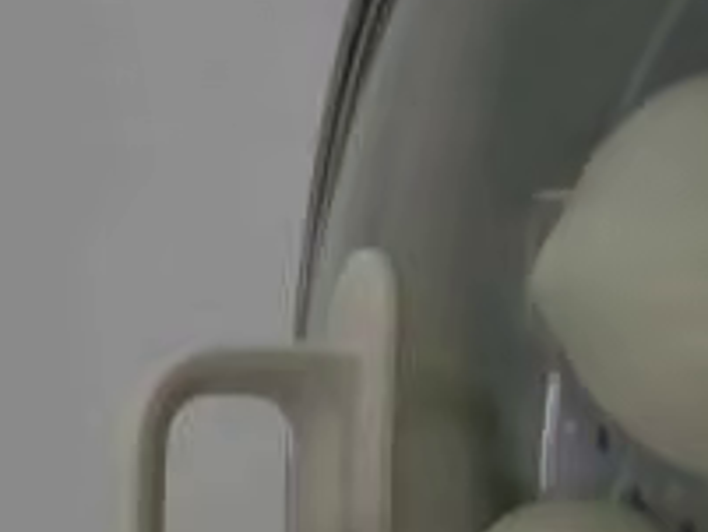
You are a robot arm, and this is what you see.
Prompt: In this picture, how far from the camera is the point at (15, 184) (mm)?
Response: The point at (15, 184) sits about 543 mm away.

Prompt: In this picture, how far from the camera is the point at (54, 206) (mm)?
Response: The point at (54, 206) sits about 545 mm away.

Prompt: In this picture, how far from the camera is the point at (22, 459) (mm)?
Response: The point at (22, 459) sits about 511 mm away.

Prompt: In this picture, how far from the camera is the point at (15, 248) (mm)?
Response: The point at (15, 248) sits about 536 mm away.

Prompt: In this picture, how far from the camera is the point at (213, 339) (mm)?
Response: The point at (213, 339) sits about 550 mm away.

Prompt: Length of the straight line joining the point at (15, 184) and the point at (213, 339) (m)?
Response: Approximately 0.121 m.

